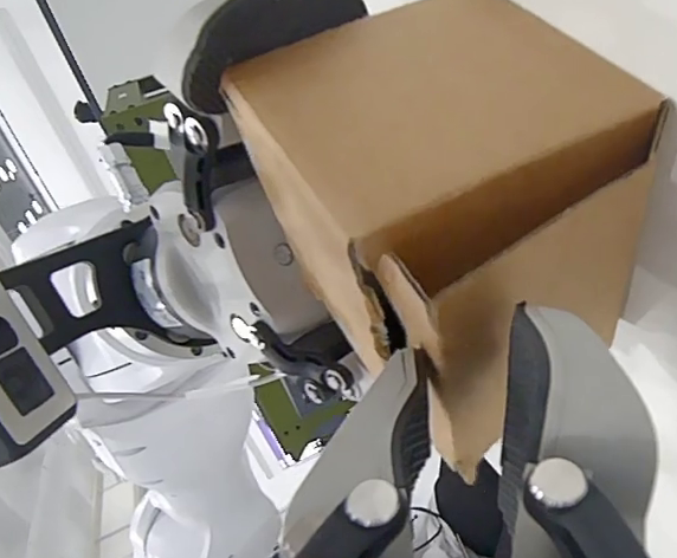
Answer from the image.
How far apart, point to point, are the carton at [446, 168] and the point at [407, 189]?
0.010 m.
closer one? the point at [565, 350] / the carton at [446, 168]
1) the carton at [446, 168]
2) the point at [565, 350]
2
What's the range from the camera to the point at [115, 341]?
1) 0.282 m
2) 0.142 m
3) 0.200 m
1
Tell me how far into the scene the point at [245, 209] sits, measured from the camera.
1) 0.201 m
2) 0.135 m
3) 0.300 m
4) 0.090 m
1
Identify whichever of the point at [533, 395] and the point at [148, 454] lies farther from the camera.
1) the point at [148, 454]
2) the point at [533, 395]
1
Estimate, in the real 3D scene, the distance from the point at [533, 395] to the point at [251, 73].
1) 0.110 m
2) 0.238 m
1
